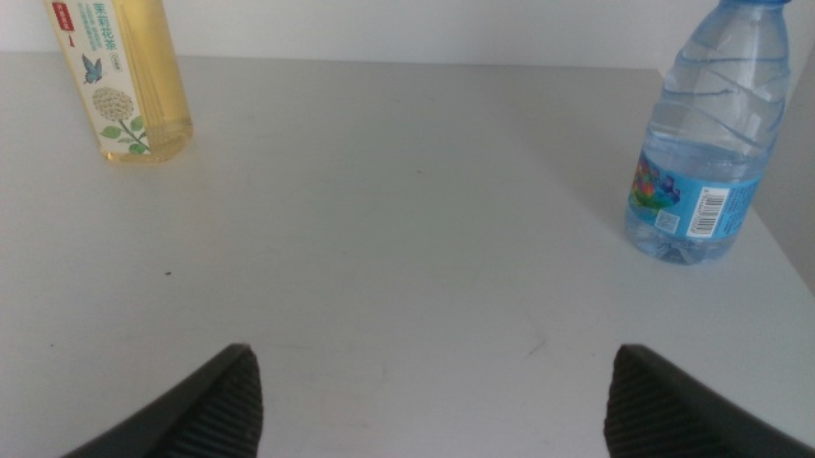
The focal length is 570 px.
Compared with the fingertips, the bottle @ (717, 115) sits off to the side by 15 centimeters right.
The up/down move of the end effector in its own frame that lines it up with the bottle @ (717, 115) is 2 centimeters up.
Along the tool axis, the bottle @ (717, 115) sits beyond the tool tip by 19 centimeters.
